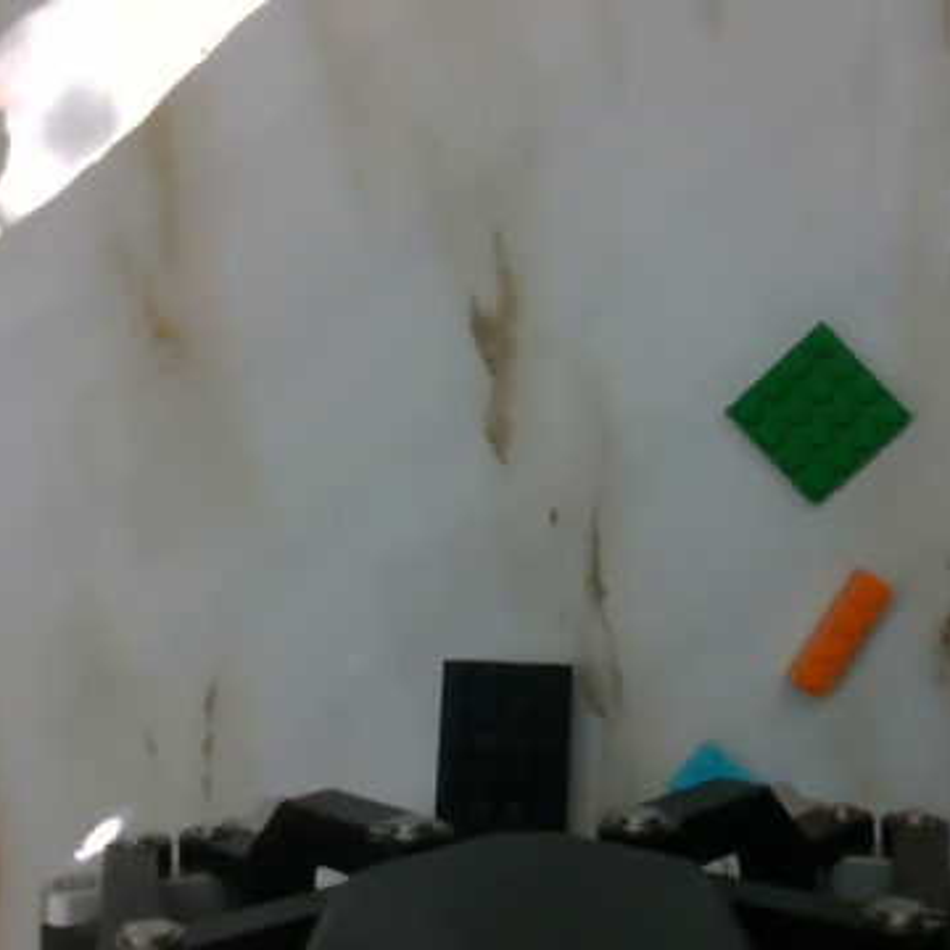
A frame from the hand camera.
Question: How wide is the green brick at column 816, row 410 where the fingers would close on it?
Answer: 0.032 m

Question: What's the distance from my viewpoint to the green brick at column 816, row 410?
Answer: 0.288 m

